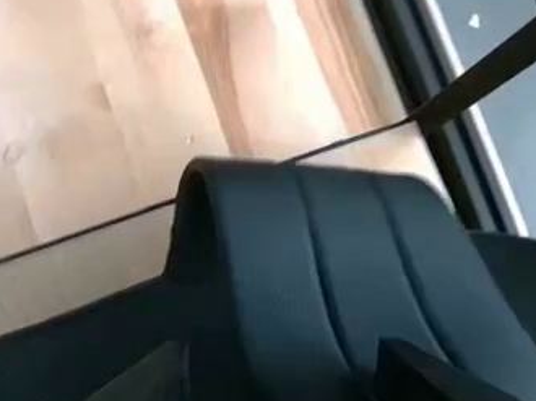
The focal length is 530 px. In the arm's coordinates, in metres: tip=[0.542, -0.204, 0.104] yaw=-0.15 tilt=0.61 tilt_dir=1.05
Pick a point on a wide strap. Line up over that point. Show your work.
Wide strap: pixel (320, 302)
Where the gripper would land: (287, 359)
Offset right in the picture ≈ 0.010 m
Offset up in the picture ≈ 0.013 m
Picture right, in the arm's axes = (cos(yaw), sin(yaw)) = (cos(-0.15), sin(-0.15)) = (0.989, -0.149)
Picture up, in the arm's axes = (-sin(yaw), cos(yaw)) = (0.149, 0.989)
Move = offset right · picture right + offset up · picture up = 0.010 · (0.989, -0.149) + 0.013 · (0.149, 0.989) = (0.012, 0.011) m
Goal = tip + move = (0.542, -0.204) + (0.012, 0.011) = (0.554, -0.193) m
Distance to move = √(0.012² + 0.011²) = 0.016 m
Lined up before moving (within 0.02 m)? 0.016 < 0.02, so yes
